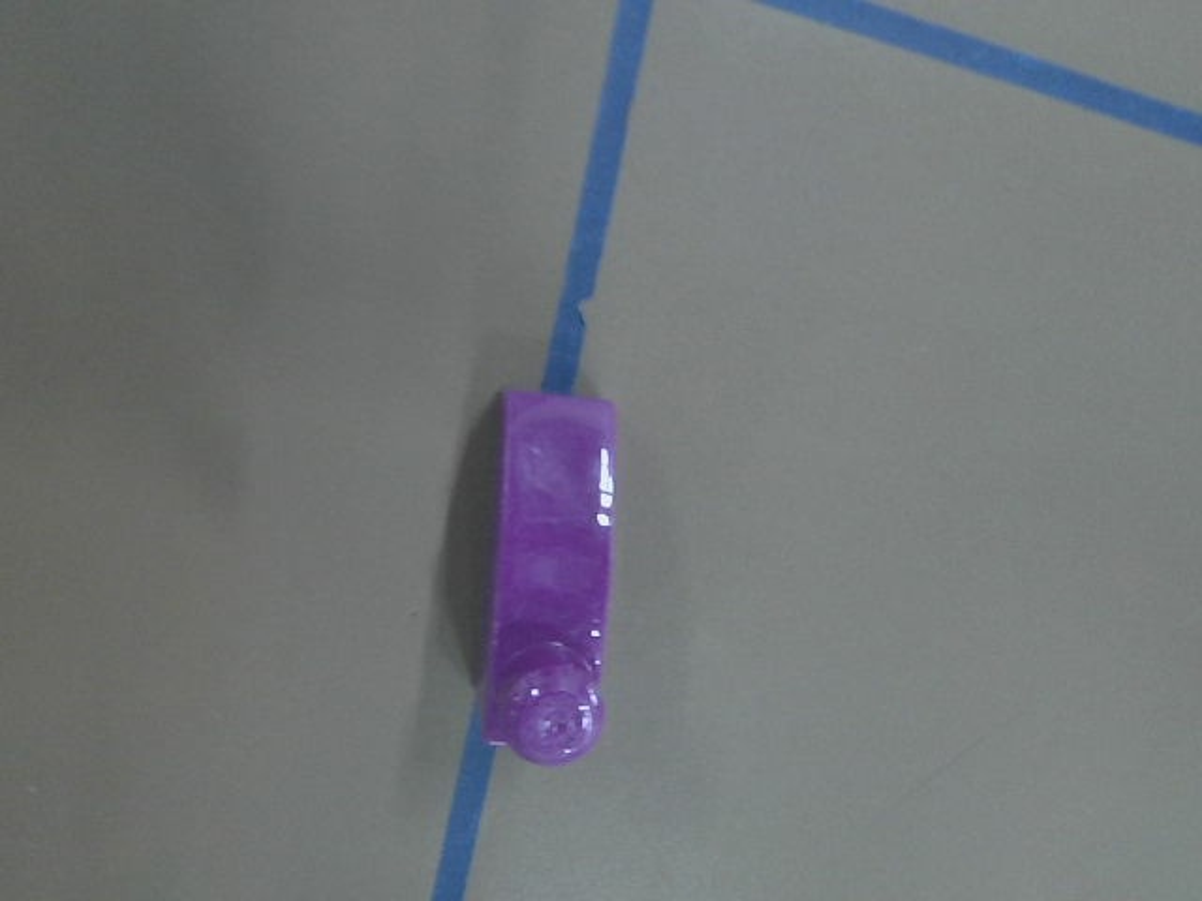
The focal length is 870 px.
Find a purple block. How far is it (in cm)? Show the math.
Location: (545, 712)
Edges: (540, 762), (558, 395)
Size in the image = sqrt((558 - 540)^2 + (762 - 395)^2) = 367 px
Physical size: about 9.5 cm
Depth = focal length * physical size / size in the image = 870 * 9.5 / 367 = 22.5 cm
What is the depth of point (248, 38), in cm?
23.3
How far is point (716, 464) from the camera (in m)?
0.273
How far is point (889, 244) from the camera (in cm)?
27.5
